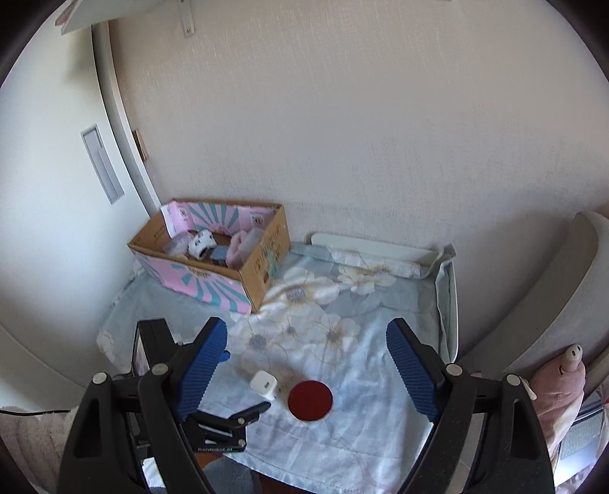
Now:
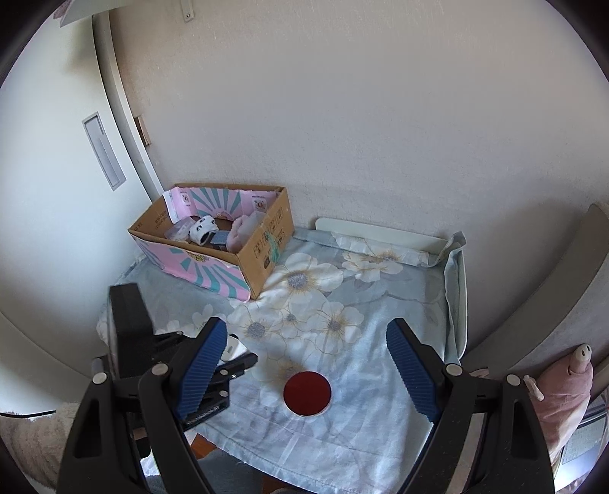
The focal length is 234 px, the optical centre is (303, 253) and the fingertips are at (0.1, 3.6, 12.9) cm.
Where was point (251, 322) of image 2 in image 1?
[252, 335]
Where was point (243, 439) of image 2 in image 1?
[249, 447]
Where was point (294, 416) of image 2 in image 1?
[297, 423]
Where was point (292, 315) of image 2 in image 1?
[292, 327]
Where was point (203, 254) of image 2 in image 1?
[205, 270]
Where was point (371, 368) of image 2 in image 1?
[369, 375]
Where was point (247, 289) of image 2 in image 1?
[247, 303]
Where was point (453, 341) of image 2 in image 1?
[445, 347]
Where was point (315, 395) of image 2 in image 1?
[316, 401]
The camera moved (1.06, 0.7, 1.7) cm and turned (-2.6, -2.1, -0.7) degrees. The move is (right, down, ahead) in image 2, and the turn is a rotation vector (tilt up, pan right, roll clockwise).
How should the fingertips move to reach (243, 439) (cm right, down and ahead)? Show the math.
In image 1: (249, 447)
Lens distortion: too large to triangulate
Depth by eye ≈ 19.2 cm
Right of the camera ≈ -6.8 cm
Down from the camera ≈ 20.7 cm
Offset = (right, down, depth) − fingertips = (-6.8, 20.7, 19.2) − (0.1, 3.6, 12.9) = (-6.9, 17.1, 6.3) cm
Is that point where the fingertips would close? no
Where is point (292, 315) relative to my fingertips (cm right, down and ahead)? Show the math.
In image 1: (292, 327)
Lens distortion: small
With the camera's turn undone = (292, 327) rotated by (2.6, 2.1, 0.7) degrees = (300, 315)
Parallax in x = 300 − 292 = 8 px, too small to triangulate
Depth by eye ≈ 34.2 cm
Right of the camera ≈ -1.7 cm
Down from the camera ≈ 9.2 cm
Offset = (right, down, depth) − fingertips = (-1.7, 9.2, 34.2) − (0.1, 3.6, 12.9) = (-1.8, 5.6, 21.3) cm
Is that point where the fingertips would close? no
